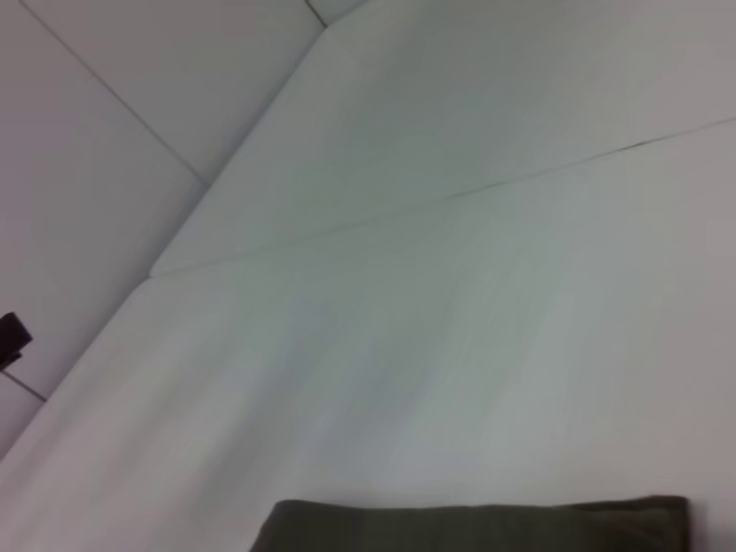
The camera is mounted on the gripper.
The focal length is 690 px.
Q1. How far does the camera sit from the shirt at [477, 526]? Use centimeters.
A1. 31 cm.

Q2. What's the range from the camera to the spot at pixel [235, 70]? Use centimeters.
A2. 112 cm.

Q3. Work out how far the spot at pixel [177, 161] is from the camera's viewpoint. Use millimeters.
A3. 1040 mm.

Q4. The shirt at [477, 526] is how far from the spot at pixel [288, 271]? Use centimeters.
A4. 39 cm.

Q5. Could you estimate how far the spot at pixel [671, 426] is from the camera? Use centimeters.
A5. 30 cm.

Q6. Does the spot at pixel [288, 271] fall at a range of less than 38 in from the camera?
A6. Yes.

